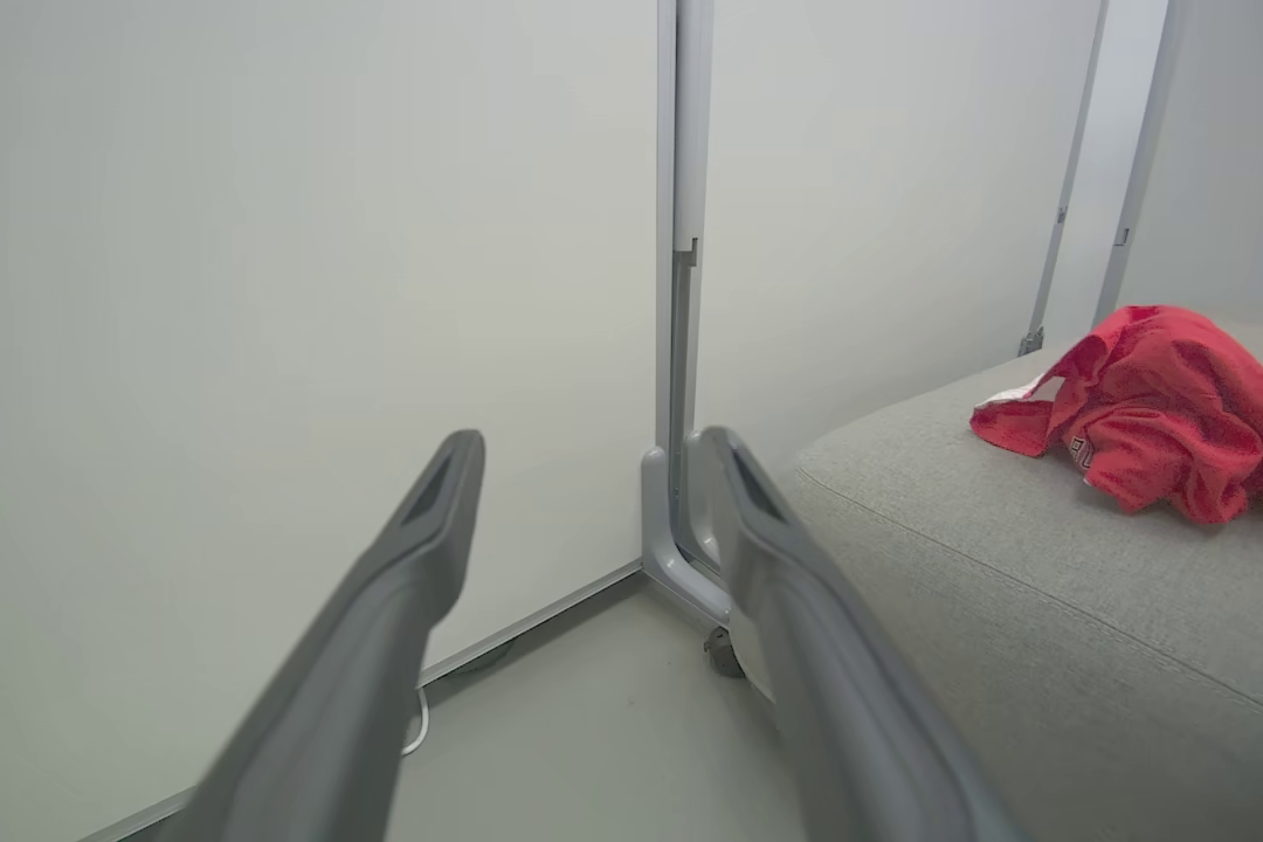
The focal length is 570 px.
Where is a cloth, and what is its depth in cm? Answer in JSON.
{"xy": [1182, 428], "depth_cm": 33.8}
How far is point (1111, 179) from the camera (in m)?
1.231
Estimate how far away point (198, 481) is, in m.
0.455
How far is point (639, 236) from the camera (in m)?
0.648
